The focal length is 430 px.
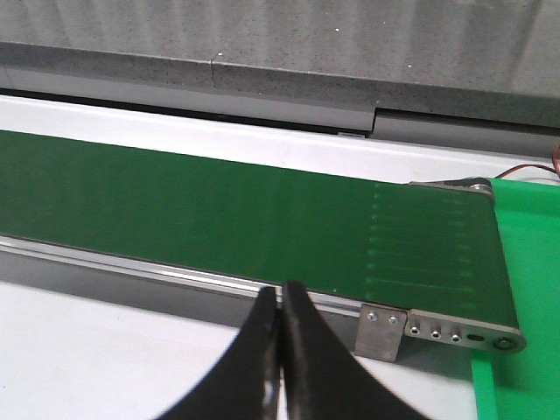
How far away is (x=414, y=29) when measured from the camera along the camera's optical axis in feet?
2.220

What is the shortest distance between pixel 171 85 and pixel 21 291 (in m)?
0.330

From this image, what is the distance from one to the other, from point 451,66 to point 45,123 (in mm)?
590

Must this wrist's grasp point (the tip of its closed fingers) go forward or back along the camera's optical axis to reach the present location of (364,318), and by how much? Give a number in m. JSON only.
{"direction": "forward", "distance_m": 0.213}

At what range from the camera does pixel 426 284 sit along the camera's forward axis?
0.334 m

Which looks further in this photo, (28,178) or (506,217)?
(506,217)

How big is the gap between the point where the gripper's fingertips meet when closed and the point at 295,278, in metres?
0.227

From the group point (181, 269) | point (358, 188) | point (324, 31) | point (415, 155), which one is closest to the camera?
point (181, 269)

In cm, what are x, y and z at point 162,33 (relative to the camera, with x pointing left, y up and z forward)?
(17.5, 25.3, 66.0)

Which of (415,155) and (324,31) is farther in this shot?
(324,31)

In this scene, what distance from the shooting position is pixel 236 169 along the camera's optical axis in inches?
17.53

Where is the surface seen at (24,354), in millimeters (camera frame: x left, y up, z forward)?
(214, -131, 367)

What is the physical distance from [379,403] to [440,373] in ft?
1.088

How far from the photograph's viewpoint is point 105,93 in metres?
0.647

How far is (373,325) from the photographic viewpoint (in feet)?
1.088

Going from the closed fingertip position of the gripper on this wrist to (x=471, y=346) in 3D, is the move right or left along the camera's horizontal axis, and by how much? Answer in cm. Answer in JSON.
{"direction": "right", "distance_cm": 13.8}

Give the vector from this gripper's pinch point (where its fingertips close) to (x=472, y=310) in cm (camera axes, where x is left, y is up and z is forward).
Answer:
(-13.9, -4.8, 20.0)

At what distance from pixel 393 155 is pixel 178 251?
0.343 m

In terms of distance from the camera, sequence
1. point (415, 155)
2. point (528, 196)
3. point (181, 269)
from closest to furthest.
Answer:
point (181, 269) < point (528, 196) < point (415, 155)

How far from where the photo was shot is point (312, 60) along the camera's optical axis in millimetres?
584

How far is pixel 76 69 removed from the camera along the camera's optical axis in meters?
0.625

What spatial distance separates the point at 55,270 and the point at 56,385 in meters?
0.104

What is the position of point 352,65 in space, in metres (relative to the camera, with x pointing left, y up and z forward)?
(-0.100, 0.179, 0.576)

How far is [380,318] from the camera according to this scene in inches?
12.80

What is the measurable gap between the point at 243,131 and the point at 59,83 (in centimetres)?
28.7

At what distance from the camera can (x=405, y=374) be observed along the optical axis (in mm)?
352

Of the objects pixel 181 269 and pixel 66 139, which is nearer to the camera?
pixel 181 269
